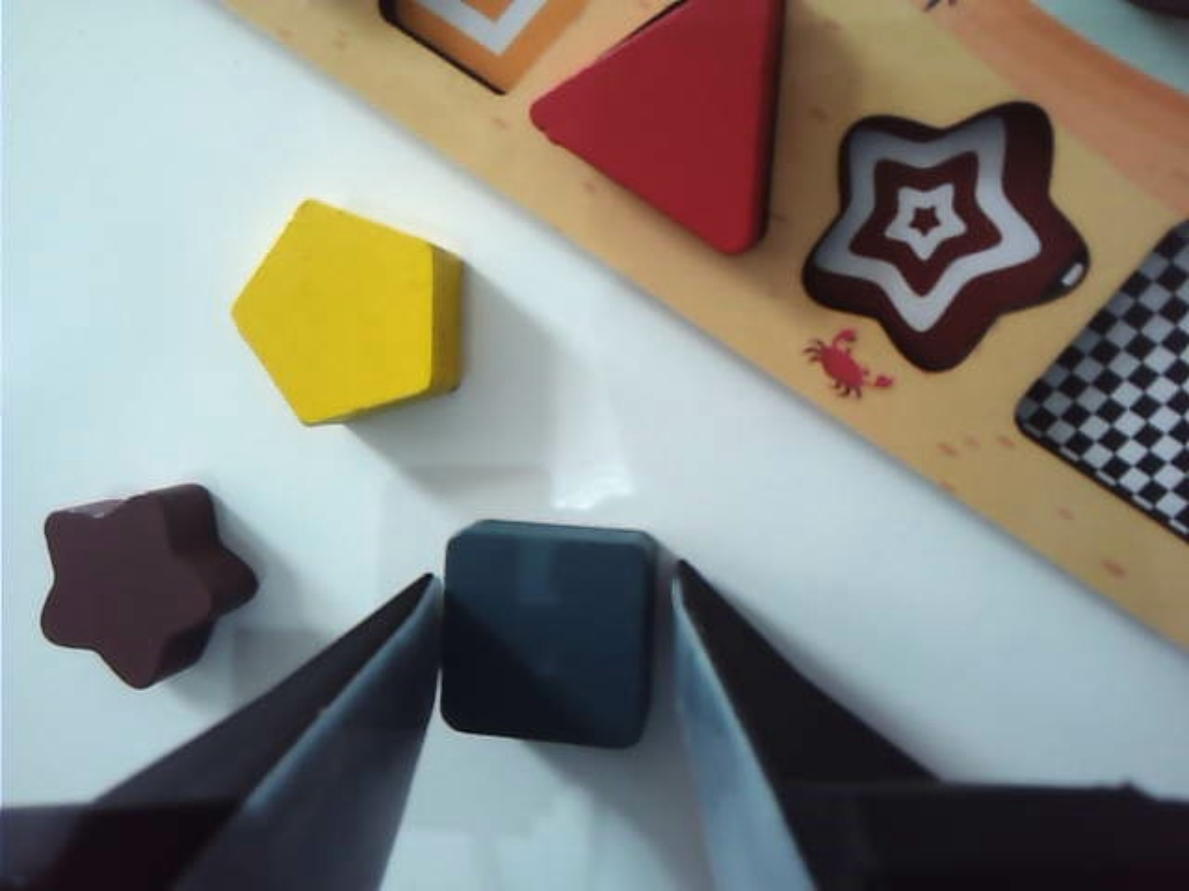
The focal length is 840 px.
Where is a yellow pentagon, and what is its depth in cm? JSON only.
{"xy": [353, 312], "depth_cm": 13.0}
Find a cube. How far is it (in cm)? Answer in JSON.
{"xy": [548, 633], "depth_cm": 11.6}
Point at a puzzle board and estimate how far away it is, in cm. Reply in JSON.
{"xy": [965, 446], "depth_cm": 11.8}
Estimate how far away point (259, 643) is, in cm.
15.2
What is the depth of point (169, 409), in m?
0.150
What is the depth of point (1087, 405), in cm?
11.5
